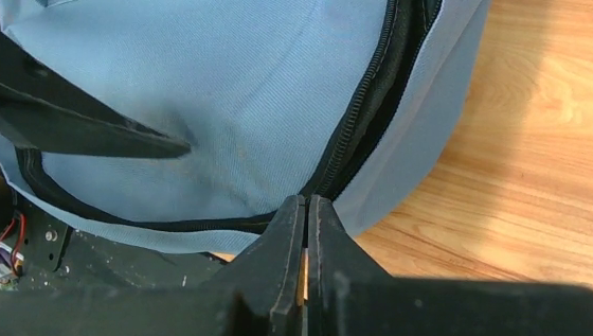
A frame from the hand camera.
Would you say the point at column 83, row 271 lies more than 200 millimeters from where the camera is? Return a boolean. true
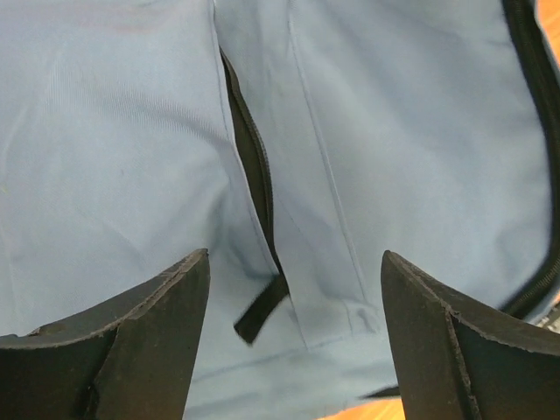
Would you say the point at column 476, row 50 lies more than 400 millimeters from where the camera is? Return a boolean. false
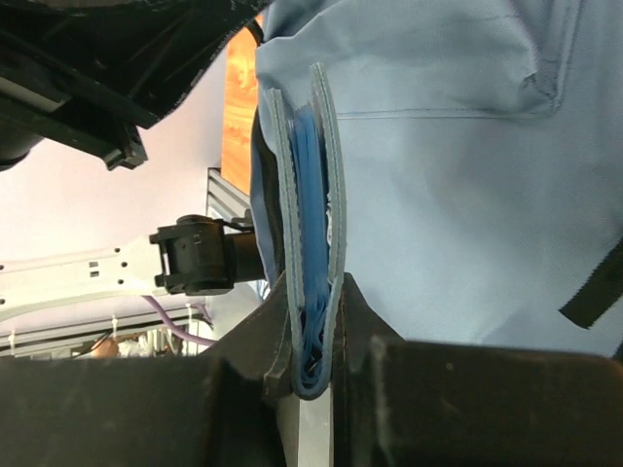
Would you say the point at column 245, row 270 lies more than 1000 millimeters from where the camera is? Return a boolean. false
